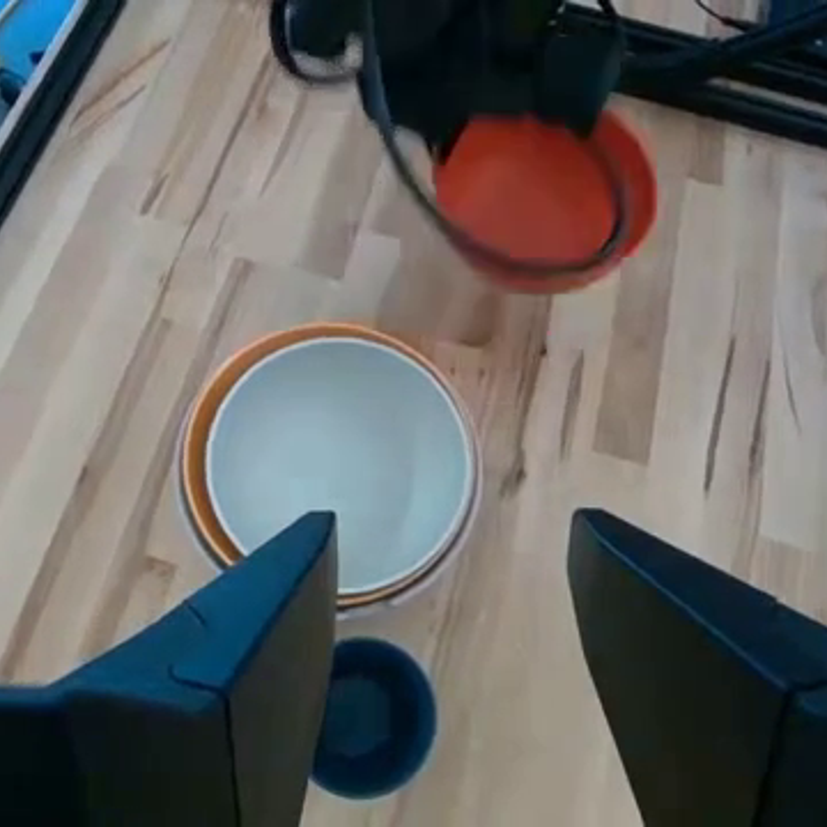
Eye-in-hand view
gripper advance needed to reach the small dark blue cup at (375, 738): 8.5 inches
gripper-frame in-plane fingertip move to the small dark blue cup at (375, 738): left by 0.3 inches / down by 9.3 inches
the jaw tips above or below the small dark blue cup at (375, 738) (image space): above
